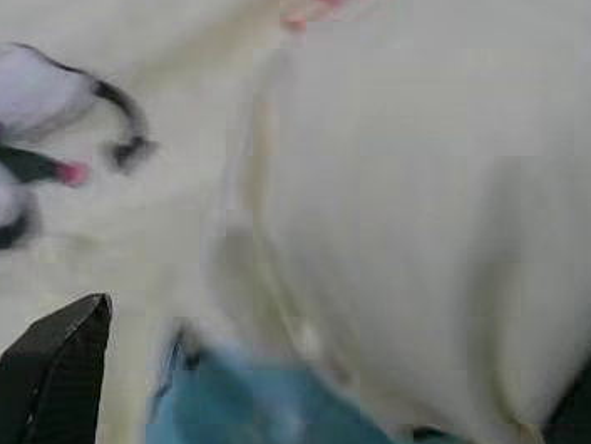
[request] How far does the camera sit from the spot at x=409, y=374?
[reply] ~9.3 centimeters
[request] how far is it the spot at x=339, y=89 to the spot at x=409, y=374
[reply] ~4.2 centimeters
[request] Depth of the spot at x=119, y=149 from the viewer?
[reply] ~26.1 centimeters
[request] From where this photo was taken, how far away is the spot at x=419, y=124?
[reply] ~8.9 centimeters
